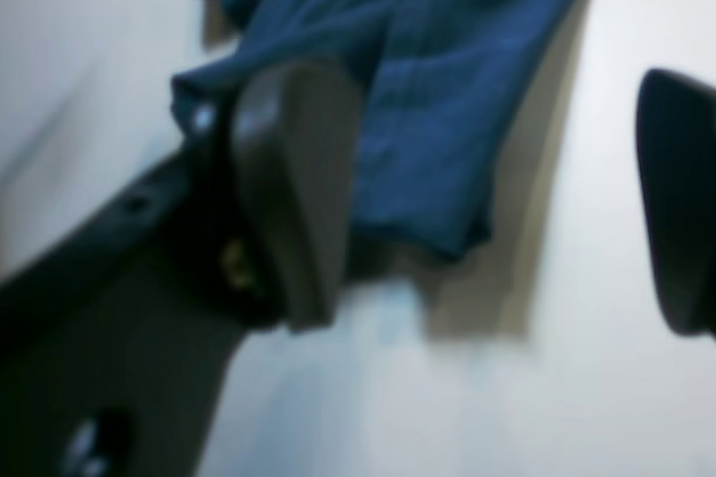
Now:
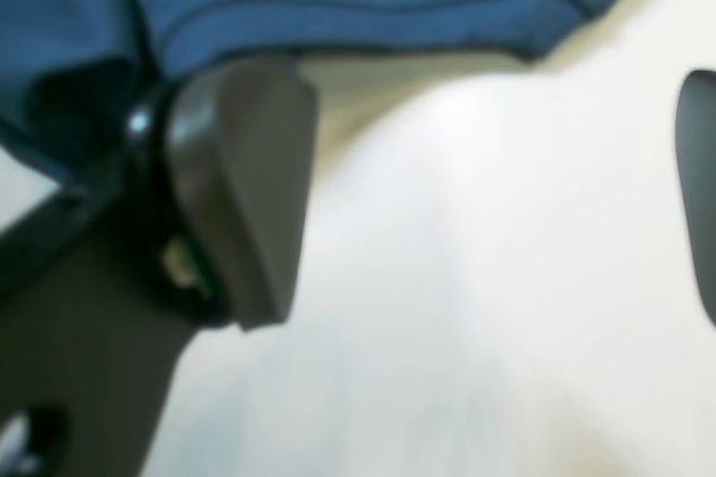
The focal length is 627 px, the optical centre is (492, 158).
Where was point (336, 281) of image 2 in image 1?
[645, 440]
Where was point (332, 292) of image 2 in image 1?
[640, 451]
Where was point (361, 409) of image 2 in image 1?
out of view
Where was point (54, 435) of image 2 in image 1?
on the gripper
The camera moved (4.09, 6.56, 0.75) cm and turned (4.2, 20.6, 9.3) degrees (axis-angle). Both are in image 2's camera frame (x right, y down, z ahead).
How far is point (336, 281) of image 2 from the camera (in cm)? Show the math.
Same point in image 1: (645, 440)
Lens distortion: small
Corrected for the turn = (645, 440) rotated by (-4.2, -20.6, -9.3) degrees = (466, 476)
Parallax in y = 476 - 281 = 195 px
Pixels from centre = 476 - 158 = 318 px
Depth = (focal length * move down - pixels from centre * move ahead) / parallax = (627 * 6.56 - 318 * 0.75) / 195 = (4113.12 - 238.5) / 195 = 3874.62 / 195 = 19.9 cm
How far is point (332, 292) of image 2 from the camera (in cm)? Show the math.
Same point in image 1: (640, 451)
Lens distortion: small
Corrected for the turn = (640, 451) rotated by (-4.2, -20.6, -9.3) degrees = (463, 489)
Parallax in y = 489 - 292 = 197 px
Pixels from centre = 489 - 158 = 331 px
Depth = (focal length * move down - pixels from centre * move ahead) / parallax = (627 * 6.56 - 331 * 0.75) / 197 = (4113.12 - 248.25) / 197 = 3864.87 / 197 = 19.6 cm
